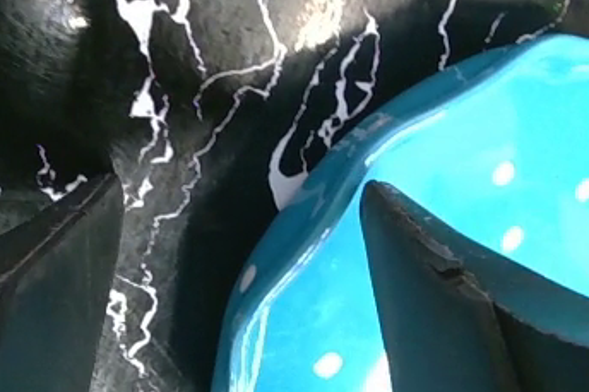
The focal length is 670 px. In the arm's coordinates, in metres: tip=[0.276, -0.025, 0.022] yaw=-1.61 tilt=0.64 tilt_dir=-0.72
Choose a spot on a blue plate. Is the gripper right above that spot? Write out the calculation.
Blue plate: pixel (576, 154)
Going straight down, the gripper lands at: (211, 167)
Offset right in the picture ~ 0.116 m
Offset up in the picture ~ -0.014 m
Picture right, in the arm's axes = (cos(yaw), sin(yaw)) = (cos(-1.61), sin(-1.61)) = (-0.039, -0.999)
Picture up, in the arm's axes = (-sin(yaw), cos(yaw)) = (0.999, -0.039)
Move = offset right * picture right + offset up * picture up = 0.116 * (-0.039, -0.999) + (-0.014) * (0.999, -0.039) = (-0.019, -0.115) m
New position = tip + move = (0.276, -0.025) + (-0.019, -0.115) = (0.257, -0.140) m
Length of the move = sqrt((-0.019)**2 + (-0.115)**2) = 0.117 m
Lined up (within 0.02 m)? 0.117 >= 0.02, so no
